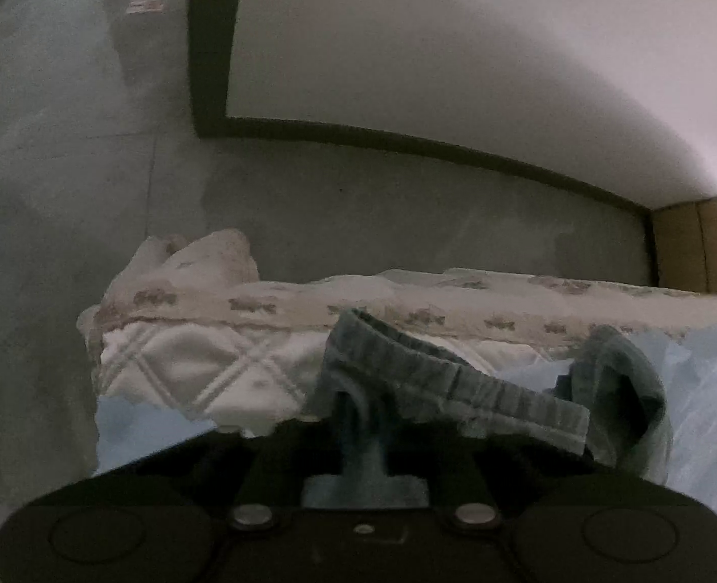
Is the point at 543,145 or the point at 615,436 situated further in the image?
the point at 543,145

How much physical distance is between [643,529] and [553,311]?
275 millimetres

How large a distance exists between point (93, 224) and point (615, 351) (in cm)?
86.3

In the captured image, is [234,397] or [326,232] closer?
[234,397]

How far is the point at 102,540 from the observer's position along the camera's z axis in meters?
0.042

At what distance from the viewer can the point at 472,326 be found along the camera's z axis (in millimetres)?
253

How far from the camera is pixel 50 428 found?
56.8 centimetres

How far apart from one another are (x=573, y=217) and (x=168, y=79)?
1.213 m

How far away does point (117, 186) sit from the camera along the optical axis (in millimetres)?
656

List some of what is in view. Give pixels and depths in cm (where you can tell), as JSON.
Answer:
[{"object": "grey-green garment", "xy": [457, 392], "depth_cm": 12.9}, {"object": "white quilted cover", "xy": [193, 362], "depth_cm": 18.3}, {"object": "patterned cloth", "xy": [406, 306], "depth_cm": 24.3}, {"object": "pale blue bedsheet", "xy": [711, 372]}]

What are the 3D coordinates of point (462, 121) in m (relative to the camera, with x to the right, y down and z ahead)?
(0.214, -0.357, 0.709)

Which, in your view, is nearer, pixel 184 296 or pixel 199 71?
pixel 184 296

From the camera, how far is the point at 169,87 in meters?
0.696

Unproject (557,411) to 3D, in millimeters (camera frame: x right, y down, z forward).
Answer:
(79, 46, 129)

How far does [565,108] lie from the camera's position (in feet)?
1.976

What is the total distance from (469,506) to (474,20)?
1.829 ft

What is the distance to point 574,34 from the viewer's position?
1.261 ft

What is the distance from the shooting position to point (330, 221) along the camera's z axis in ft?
2.614
